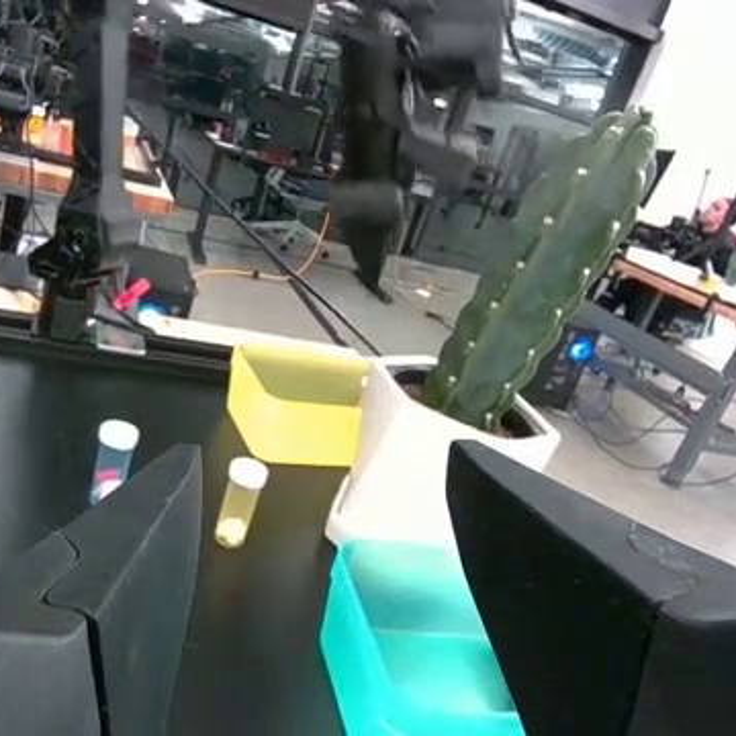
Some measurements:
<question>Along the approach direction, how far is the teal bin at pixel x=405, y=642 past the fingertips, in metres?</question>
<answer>0.243</answer>
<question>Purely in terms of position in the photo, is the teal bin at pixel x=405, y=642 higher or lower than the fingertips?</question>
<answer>lower</answer>
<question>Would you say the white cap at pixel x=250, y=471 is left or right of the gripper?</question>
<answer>left</answer>
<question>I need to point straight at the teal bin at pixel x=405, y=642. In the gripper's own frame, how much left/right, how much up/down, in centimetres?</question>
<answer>right by 7.3, then down by 26.4</answer>
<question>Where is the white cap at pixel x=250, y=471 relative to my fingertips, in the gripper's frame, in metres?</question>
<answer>left by 0.028, then down by 0.175, then forward by 0.308</answer>
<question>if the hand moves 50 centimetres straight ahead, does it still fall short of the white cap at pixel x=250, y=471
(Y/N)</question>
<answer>N</answer>
